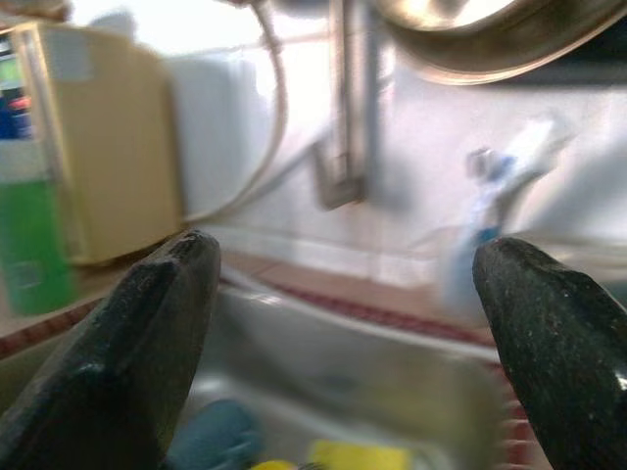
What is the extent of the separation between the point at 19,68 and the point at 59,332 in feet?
0.972

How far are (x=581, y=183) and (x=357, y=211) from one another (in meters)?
0.220

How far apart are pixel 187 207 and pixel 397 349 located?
39.5 cm

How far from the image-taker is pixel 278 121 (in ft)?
1.605

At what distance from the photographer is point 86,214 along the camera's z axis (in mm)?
461

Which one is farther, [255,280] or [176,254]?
[255,280]

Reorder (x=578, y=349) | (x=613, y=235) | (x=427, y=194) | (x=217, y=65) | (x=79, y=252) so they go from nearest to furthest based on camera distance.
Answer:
1. (x=578, y=349)
2. (x=613, y=235)
3. (x=427, y=194)
4. (x=79, y=252)
5. (x=217, y=65)

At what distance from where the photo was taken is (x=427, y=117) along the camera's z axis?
1.298 ft

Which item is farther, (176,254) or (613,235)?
(613,235)

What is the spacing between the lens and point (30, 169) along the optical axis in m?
0.373

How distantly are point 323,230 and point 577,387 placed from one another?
16.89 inches

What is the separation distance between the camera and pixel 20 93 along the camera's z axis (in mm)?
450

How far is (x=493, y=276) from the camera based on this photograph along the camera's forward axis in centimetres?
9.3

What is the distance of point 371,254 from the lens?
18.26 inches

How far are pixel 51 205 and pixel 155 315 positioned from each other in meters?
0.411

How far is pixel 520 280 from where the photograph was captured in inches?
3.18

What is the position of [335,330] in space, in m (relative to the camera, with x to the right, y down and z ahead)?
(0.023, 0.103, 0.400)

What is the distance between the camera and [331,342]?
1.332 ft

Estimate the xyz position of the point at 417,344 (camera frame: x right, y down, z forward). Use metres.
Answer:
(0.094, 0.103, 0.350)

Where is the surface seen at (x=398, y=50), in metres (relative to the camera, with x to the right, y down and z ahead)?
(0.083, -0.174, 0.381)

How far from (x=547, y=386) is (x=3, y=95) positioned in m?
0.601

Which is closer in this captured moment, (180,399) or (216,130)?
(180,399)

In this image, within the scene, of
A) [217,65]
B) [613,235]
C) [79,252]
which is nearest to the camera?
[613,235]
